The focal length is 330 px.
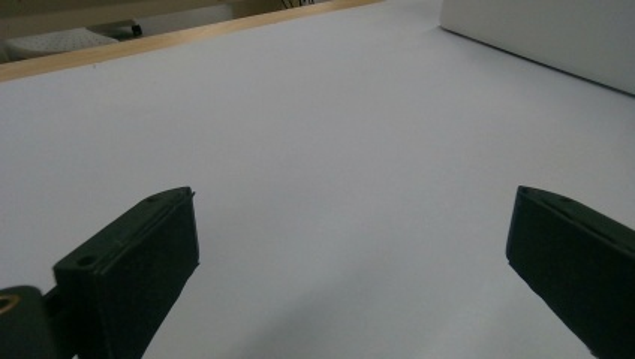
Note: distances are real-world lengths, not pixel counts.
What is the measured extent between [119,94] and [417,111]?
250mm

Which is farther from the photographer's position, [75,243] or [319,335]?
[75,243]

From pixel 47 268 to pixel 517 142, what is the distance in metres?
0.308

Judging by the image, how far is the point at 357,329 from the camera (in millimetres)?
141

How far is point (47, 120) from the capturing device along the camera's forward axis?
238 millimetres

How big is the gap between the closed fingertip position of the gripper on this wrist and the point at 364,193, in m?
0.090

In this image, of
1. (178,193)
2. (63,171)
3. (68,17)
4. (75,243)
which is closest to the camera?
(178,193)

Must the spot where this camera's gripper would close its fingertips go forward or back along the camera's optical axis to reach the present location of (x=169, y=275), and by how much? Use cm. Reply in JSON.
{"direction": "back", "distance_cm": 3.7}

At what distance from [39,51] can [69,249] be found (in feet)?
5.652

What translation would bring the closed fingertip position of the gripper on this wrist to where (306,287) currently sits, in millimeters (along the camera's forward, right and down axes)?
(40, -15, 44)

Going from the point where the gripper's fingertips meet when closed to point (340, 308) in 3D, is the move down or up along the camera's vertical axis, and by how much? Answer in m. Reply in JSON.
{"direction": "down", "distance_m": 0.051}

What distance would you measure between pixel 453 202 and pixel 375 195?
1.90 inches

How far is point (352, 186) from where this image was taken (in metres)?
0.206

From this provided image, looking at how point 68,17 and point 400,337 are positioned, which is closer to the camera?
point 400,337

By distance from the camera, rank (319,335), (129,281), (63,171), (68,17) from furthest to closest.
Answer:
1. (68,17)
2. (63,171)
3. (319,335)
4. (129,281)

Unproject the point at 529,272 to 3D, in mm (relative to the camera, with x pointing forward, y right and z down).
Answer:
(85, 55, 25)

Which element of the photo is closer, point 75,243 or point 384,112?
point 75,243

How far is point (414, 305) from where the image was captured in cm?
15.0

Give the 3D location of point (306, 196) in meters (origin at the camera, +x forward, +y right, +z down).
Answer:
(0.197, -0.007, 0.010)

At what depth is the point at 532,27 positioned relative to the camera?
347 mm

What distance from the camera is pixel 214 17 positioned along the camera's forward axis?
2084 mm

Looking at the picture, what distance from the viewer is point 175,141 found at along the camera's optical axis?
228mm

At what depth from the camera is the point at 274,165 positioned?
0.709 ft

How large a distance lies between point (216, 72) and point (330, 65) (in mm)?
112

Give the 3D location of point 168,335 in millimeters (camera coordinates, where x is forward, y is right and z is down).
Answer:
(135, -62, 65)

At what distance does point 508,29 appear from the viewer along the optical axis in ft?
1.195

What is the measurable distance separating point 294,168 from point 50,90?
0.224 m
